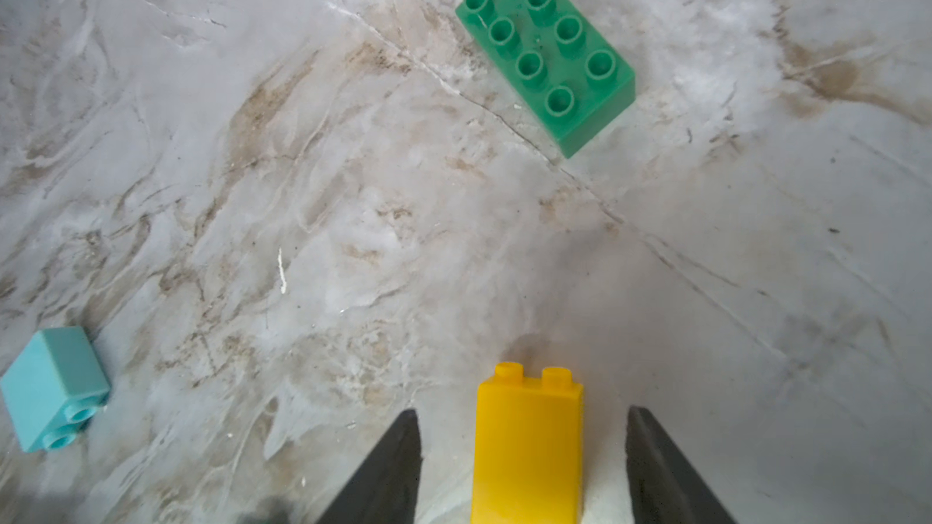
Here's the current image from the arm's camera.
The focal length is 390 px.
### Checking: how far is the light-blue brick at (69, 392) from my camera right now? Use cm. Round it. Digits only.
17

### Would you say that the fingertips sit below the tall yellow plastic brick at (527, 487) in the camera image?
no

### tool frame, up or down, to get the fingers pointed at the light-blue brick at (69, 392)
down

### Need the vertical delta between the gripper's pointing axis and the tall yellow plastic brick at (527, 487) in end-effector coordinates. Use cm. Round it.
down by 3

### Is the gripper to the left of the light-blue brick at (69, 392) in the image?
no

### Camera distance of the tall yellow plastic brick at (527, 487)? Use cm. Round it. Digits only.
11

